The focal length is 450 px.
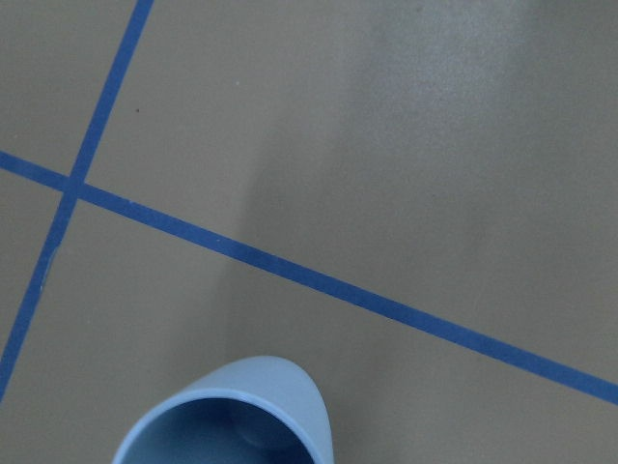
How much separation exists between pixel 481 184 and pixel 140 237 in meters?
0.197

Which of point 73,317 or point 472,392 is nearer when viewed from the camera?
point 472,392

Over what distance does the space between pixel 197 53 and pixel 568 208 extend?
8.90 inches

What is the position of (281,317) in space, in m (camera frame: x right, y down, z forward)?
(-0.016, 0.050, 0.254)

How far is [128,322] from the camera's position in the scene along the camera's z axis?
0.263m

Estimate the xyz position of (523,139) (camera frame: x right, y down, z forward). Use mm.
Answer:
(117, -49, 243)

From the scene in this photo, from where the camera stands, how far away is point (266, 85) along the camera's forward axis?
0.257 m

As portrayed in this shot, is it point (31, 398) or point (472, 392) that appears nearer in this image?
point (472, 392)

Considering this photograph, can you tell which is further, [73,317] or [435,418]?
[73,317]

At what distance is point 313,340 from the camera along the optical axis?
0.252 m

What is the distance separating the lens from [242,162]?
0.258 metres

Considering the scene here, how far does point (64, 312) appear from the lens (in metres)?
0.267

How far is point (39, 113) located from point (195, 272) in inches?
5.42

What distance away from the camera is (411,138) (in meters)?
0.249

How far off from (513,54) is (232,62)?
0.517ft

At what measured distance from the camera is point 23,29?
0.273 metres

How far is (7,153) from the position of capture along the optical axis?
0.272 meters

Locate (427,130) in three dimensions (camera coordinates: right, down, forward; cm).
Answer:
(6.6, -5.6, 24.8)

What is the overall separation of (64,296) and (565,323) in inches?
11.27

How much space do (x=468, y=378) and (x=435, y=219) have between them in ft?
0.290

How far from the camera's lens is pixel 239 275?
0.257 m
